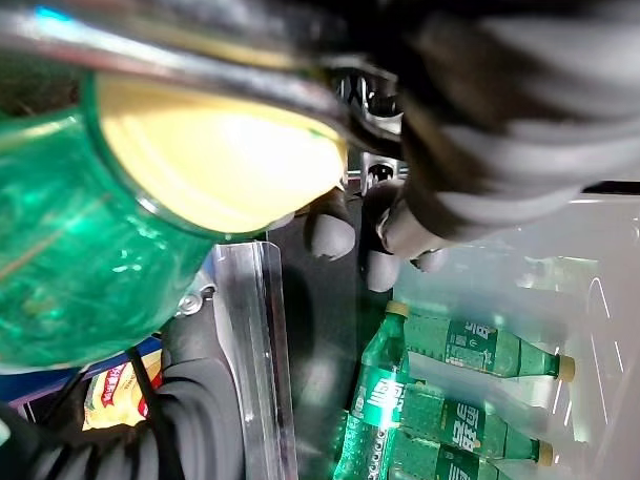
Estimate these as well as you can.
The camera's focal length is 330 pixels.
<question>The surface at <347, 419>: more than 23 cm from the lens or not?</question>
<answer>Yes</answer>
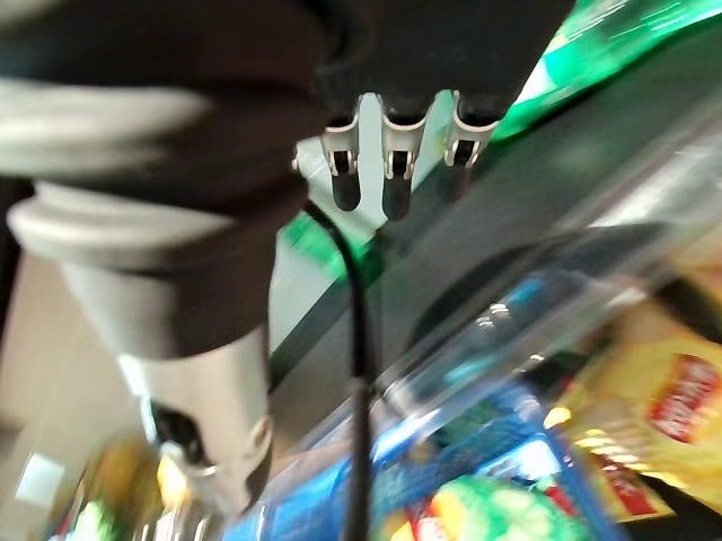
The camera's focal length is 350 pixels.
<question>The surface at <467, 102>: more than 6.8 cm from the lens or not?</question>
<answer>Yes</answer>
